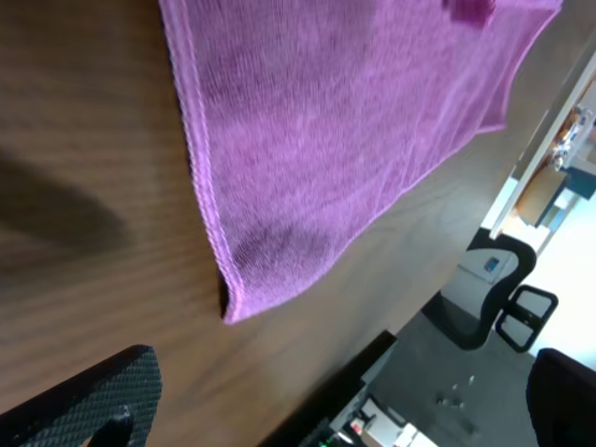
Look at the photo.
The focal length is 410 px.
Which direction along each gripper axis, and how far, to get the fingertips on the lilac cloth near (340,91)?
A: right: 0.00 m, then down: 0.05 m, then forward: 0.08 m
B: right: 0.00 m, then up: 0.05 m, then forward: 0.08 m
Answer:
B
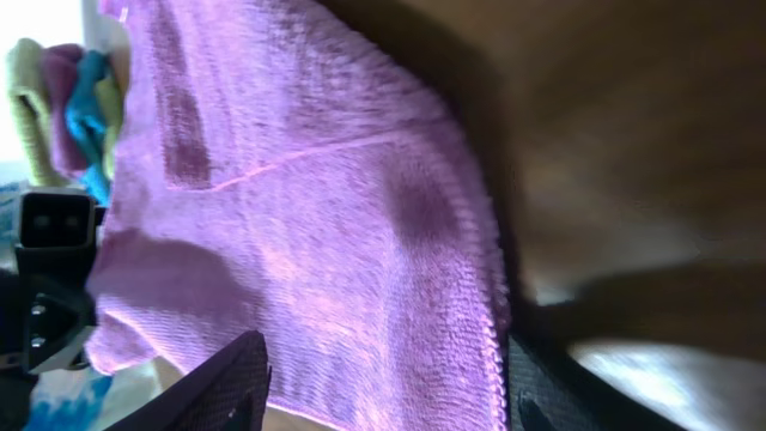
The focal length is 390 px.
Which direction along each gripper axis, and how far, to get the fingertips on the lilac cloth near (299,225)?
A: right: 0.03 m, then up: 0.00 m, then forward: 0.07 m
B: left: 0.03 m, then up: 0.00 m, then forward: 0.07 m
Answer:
B
